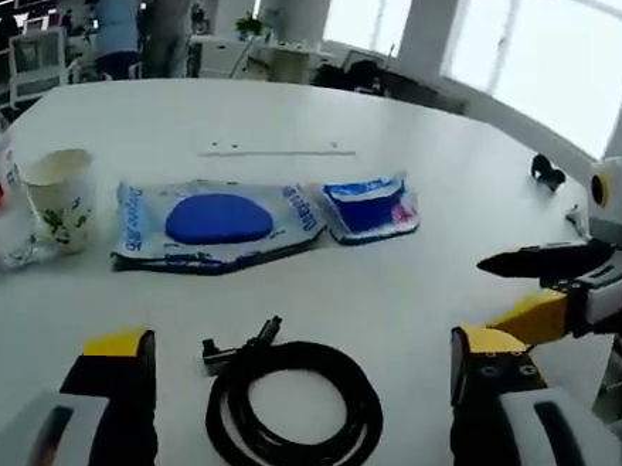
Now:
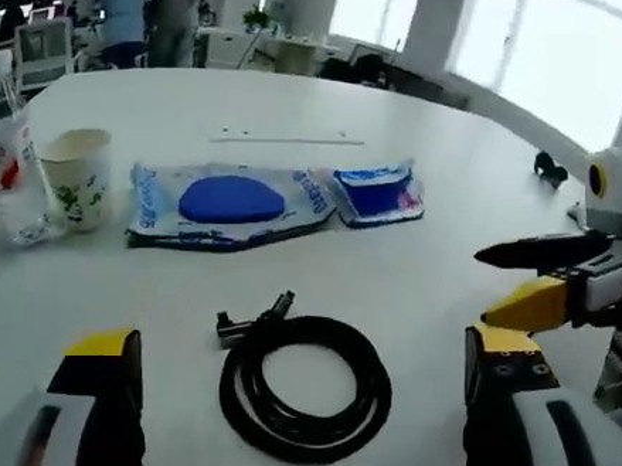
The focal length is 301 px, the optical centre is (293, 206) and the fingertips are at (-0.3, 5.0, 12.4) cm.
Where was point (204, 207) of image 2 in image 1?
[191, 227]
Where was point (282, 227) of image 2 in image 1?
[271, 247]
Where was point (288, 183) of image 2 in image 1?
[277, 199]
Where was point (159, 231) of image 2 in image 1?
[145, 254]
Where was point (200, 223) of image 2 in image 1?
[187, 244]
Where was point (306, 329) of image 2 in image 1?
[294, 355]
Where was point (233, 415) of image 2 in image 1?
[219, 443]
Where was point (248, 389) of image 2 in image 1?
[235, 416]
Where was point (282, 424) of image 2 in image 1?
[269, 452]
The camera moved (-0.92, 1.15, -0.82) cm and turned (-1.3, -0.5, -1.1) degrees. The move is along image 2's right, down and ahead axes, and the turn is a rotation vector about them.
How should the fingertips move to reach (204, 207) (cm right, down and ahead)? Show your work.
In image 1: (191, 227)
Lens distortion: too large to triangulate
Estimated depth ≈ 28.8 cm
Right of the camera ≈ -8.8 cm
Down from the camera ≈ 0.1 cm
From the fingertips = (right, down, depth) − fingertips = (-8.8, 0.1, 28.8) − (-0.3, 5.0, 12.4) = (-8.5, -4.9, 16.4) cm
If I closed now, would that point be between the fingertips? no
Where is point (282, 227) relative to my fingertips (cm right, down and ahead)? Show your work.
In image 1: (271, 247)
Lens distortion: small
Corrected for the turn = (271, 247) rotated by (1.3, 0.5, 1.1) degrees = (273, 240)
Parallax in y = 240 − 227 = 13 px
Pixels from centre = 240 − 206 = 34 px
Depth = (focal length × move down − pixels from centre × move ahead) ÷ parallax = (301 × 1.15 − 34 × (-0.82)) ÷ 13 = (346.15 − (-27.88)) ÷ 13 = 374.03 ÷ 13 = 28.8 cm
Right of the camera = (x − centre x) × depth ÷ focal length = (282 − 293) × 28.8 ÷ 301 = -1.1 cm
Down from the camera = (y − centre y) × depth ÷ focal length = (227 − 206) × 28.8 ÷ 301 = 2.0 cm
From the fingertips = (right, down, depth) − fingertips = (-1.1, 2.0, 28.8) − (-0.3, 5.0, 12.4) = (-0.8, -3.0, 16.4) cm
If I closed now, would that point be between the fingertips? no
